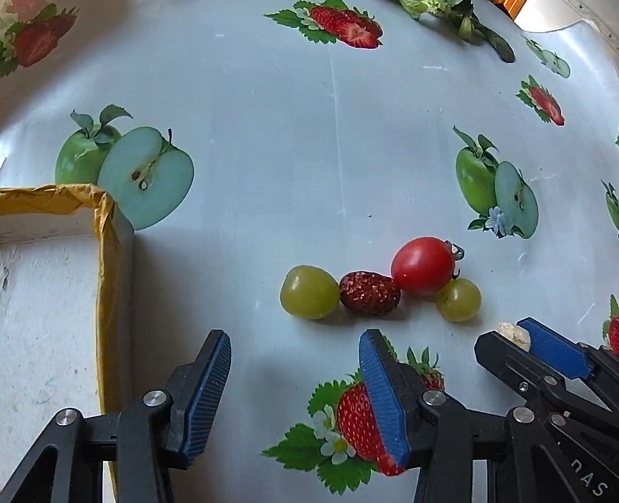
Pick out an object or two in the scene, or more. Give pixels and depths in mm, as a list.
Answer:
- strawberry (370, 292): 139 mm
- tomato (423, 264): 143 mm
- table (310, 99): 174 mm
- box (105, 248): 103 mm

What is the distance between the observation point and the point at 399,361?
0.147 m

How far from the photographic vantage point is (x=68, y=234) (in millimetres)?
131

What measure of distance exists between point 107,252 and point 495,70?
361mm

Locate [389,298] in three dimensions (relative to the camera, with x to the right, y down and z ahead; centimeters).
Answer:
(3.7, 2.2, 14.0)

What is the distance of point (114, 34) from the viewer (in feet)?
0.509

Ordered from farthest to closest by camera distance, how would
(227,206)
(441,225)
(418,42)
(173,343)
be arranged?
(418,42)
(441,225)
(227,206)
(173,343)

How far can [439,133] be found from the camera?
19.2cm

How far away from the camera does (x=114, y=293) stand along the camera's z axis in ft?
0.347

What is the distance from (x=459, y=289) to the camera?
0.480 ft

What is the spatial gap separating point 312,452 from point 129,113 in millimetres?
207

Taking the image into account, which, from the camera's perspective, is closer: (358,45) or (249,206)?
(249,206)

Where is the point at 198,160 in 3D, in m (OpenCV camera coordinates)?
(-0.059, -0.049, 0.156)

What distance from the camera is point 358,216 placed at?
6.57 inches

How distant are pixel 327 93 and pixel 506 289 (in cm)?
16.7

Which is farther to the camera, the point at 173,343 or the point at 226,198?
the point at 226,198

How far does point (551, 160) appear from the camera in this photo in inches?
8.96

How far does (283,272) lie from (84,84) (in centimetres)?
18.2
